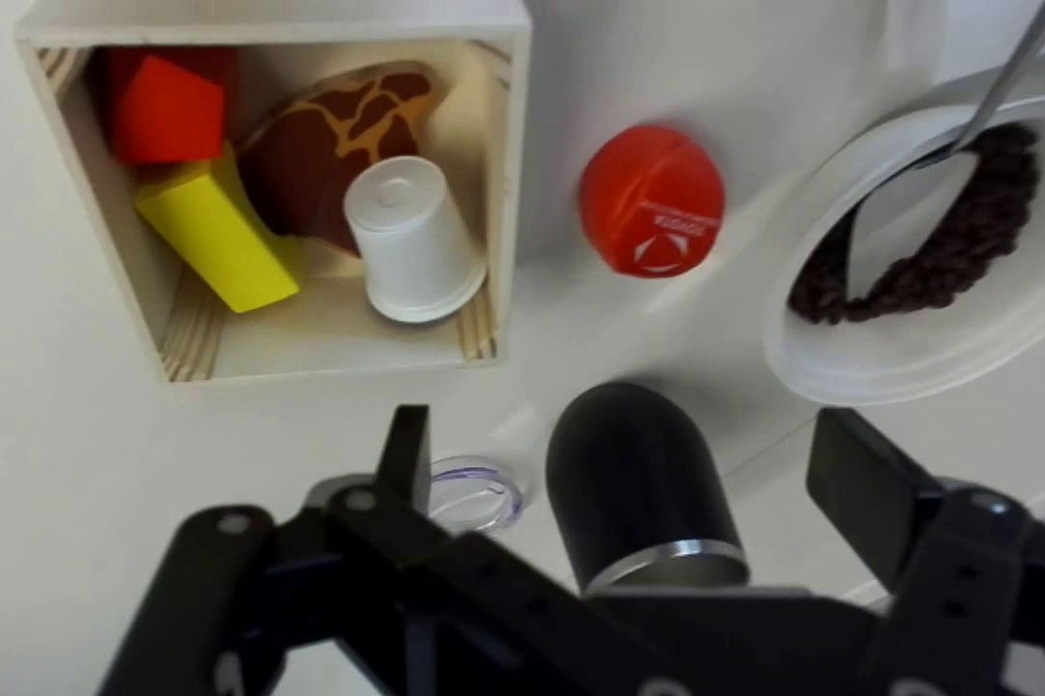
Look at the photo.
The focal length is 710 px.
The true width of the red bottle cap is 55 mm.
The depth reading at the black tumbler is 331 mm.
